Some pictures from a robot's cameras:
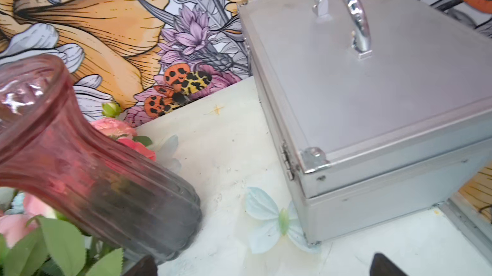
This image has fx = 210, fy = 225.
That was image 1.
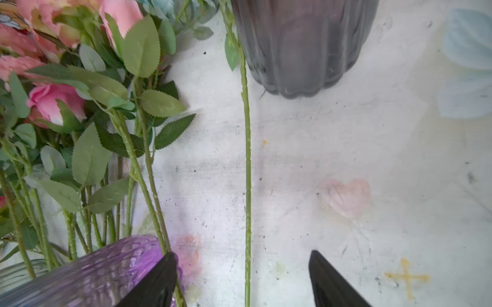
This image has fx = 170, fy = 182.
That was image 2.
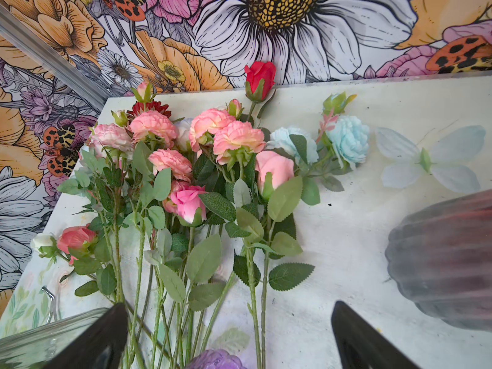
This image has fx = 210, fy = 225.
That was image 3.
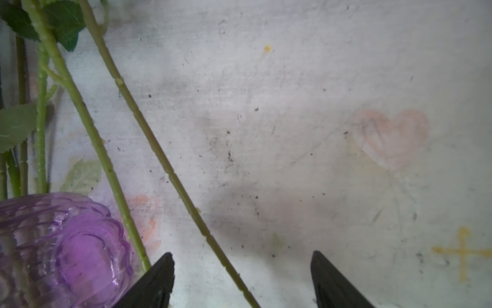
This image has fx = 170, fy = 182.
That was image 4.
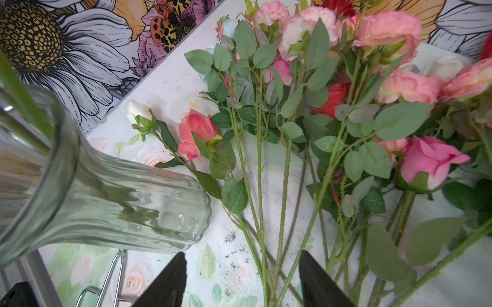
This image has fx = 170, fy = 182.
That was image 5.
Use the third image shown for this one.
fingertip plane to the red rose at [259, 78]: 33.6cm
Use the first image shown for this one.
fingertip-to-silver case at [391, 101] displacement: right 8.4cm, up 4.8cm and forward 7.4cm
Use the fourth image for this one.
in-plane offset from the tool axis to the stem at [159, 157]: left 6.4cm and up 3.1cm
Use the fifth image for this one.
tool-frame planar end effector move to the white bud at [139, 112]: left 18.7cm and up 2.2cm
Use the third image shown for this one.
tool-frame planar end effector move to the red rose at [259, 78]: right 5.1cm and up 9.4cm
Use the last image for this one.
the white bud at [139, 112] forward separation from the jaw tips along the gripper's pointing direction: 24.7cm
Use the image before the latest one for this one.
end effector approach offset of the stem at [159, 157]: 5.6cm
